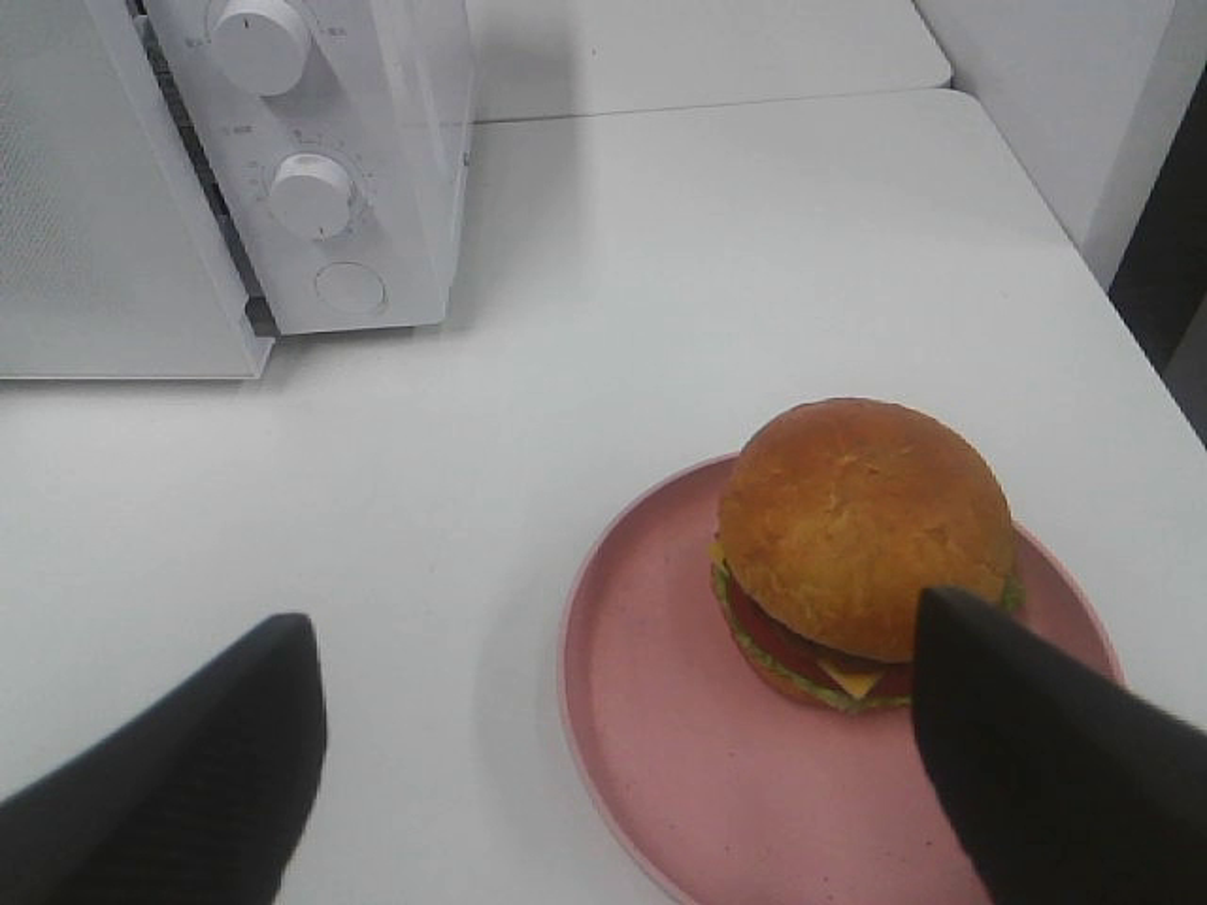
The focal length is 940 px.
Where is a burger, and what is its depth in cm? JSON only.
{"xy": [859, 538], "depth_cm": 30.8}
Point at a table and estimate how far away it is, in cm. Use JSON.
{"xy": [568, 378], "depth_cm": 50.5}
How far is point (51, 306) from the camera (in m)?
0.49
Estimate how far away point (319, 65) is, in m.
0.41
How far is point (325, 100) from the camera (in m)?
0.42
